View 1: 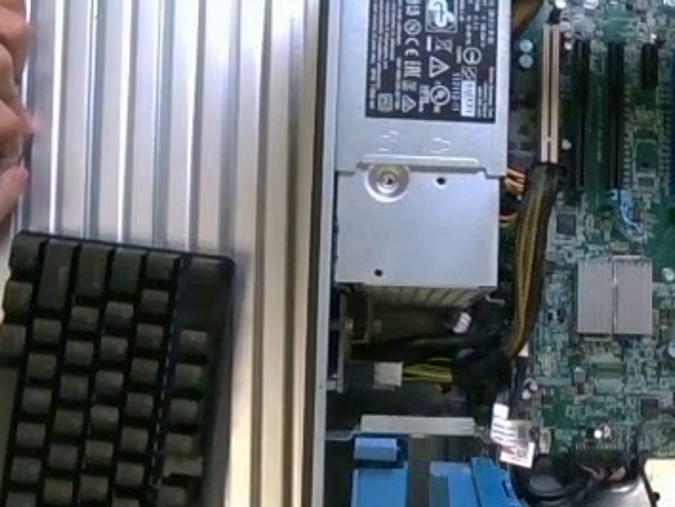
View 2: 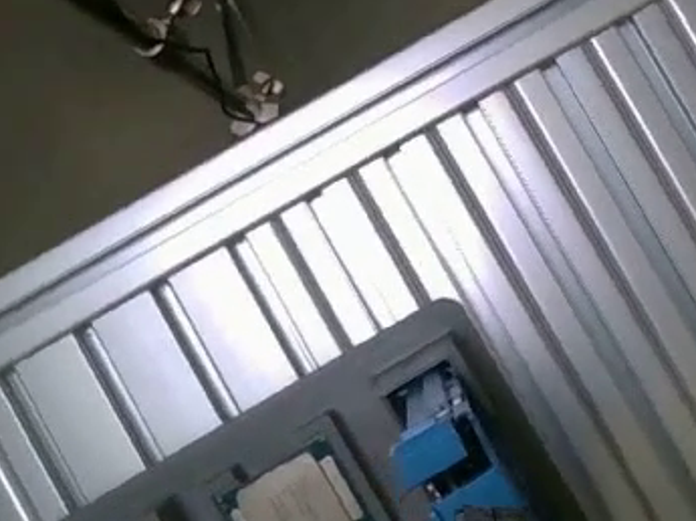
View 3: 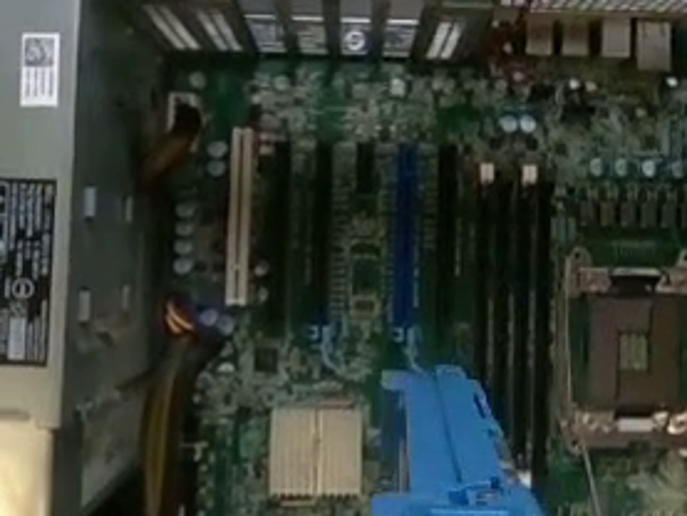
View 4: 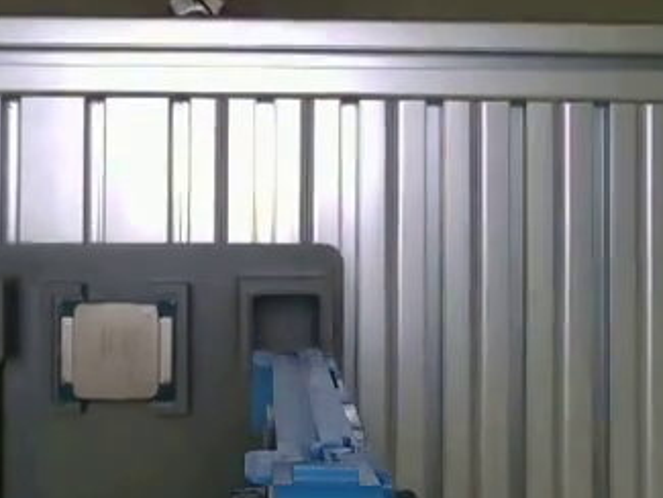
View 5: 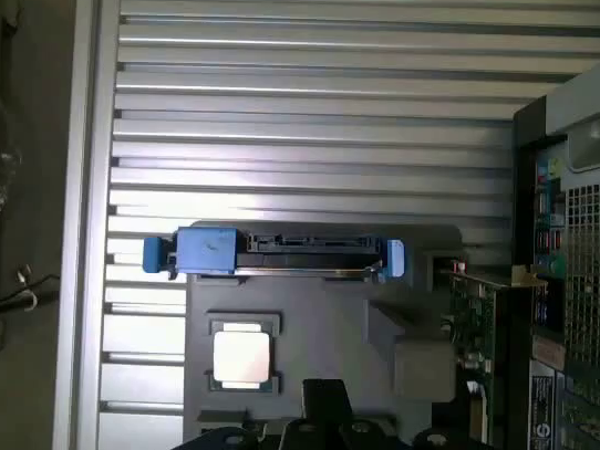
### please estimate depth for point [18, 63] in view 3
~34.1 cm.

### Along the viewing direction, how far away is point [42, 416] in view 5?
~115.5 cm.

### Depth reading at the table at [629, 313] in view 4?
~39.5 cm.

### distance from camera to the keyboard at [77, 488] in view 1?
~42.2 cm.

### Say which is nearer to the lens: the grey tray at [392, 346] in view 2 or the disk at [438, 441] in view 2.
The disk.

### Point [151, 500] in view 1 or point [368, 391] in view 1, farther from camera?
Point [151, 500] in view 1.

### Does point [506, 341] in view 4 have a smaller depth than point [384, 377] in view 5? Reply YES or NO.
NO.

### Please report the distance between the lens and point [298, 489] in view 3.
~47.8 cm.

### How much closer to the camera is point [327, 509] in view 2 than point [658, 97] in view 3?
15.5 cm.

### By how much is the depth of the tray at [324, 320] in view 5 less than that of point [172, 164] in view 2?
88.0 cm.

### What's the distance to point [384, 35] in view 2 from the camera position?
~117.6 cm.

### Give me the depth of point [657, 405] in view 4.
~39.8 cm.

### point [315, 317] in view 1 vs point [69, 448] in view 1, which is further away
Point [69, 448] in view 1.

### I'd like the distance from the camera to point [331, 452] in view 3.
~47.9 cm.

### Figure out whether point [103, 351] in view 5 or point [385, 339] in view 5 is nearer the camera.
Point [385, 339] in view 5.

